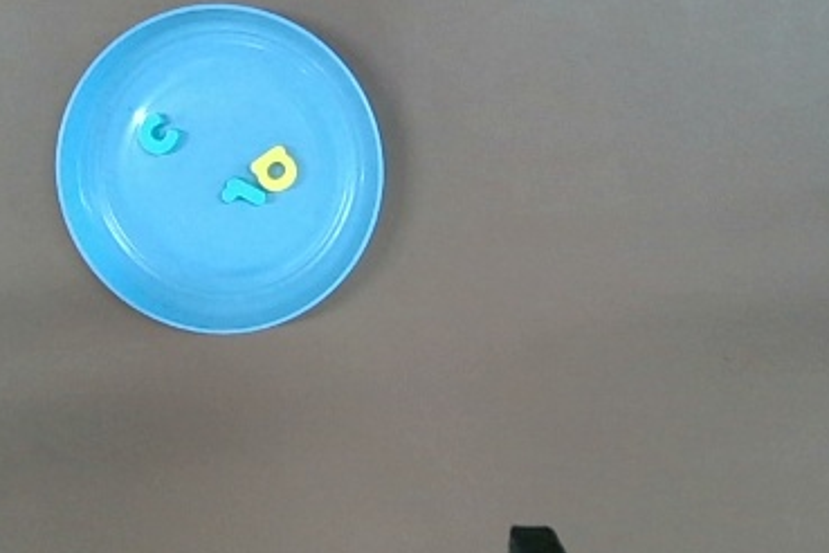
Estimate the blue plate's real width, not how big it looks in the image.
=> 19.7 cm
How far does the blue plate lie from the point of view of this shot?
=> 53.2 cm
